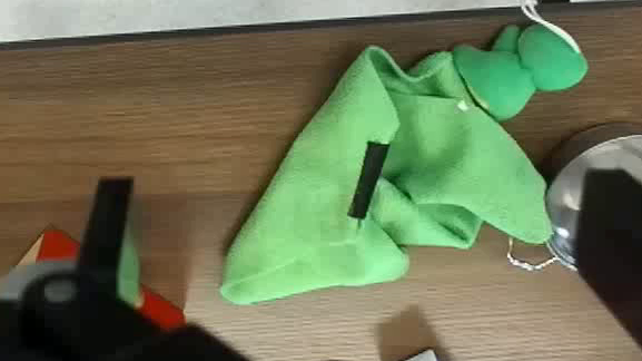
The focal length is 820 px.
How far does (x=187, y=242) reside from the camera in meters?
0.570

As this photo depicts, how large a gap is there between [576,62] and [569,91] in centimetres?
3.8

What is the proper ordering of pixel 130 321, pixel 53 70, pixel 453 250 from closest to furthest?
pixel 130 321, pixel 53 70, pixel 453 250

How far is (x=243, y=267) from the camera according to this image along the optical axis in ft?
1.802

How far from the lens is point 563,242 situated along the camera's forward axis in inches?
22.07

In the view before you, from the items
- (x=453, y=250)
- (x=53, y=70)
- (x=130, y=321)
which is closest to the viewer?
(x=130, y=321)

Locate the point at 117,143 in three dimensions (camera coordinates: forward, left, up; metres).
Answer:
(0.526, 0.134, 0.024)

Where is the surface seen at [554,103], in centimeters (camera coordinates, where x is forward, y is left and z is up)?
(52.4, -14.3, 4.9)

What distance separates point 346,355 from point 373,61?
0.229m

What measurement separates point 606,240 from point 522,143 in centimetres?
39.6

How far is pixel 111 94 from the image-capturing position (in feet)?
1.665

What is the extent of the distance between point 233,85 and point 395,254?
0.492 feet

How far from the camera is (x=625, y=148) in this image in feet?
1.760

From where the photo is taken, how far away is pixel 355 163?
498 mm

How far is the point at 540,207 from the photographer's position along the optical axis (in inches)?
20.92

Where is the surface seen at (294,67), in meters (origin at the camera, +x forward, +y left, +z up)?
(0.514, 0.017, 0.072)

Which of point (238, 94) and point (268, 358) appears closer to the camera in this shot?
point (238, 94)

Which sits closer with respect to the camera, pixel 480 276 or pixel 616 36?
pixel 616 36

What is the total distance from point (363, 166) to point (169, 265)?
17.0cm

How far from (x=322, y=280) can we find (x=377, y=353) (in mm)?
97

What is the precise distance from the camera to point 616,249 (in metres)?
0.148

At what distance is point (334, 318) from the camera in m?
0.593
